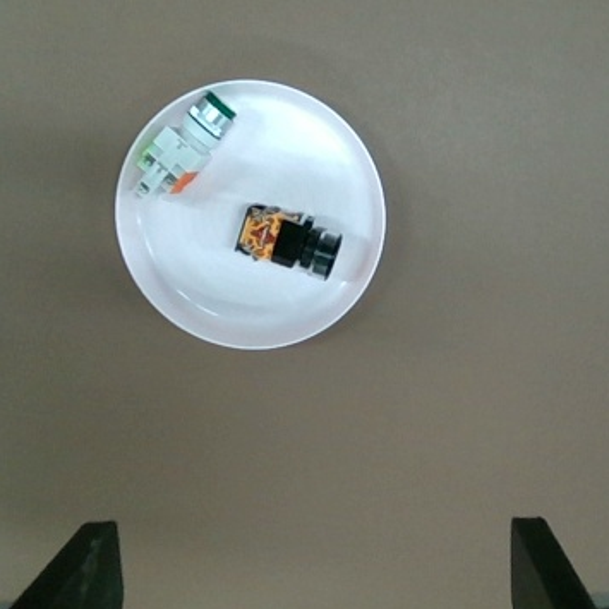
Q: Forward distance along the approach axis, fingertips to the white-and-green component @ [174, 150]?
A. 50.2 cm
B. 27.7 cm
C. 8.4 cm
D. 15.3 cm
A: B.
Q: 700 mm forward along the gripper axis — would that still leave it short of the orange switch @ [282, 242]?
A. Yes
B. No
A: B.
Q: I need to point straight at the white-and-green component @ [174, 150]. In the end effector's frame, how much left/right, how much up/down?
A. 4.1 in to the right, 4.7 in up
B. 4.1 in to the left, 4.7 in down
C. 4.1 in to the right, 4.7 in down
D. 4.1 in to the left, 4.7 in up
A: D.
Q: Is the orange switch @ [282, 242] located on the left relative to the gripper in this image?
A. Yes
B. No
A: A.
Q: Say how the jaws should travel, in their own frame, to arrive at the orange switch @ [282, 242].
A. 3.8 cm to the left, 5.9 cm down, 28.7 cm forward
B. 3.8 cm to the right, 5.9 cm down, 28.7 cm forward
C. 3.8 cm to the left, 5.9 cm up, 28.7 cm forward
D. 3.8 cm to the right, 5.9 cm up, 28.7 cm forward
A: C.
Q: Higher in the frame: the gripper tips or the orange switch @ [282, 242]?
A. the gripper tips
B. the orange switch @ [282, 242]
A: B.
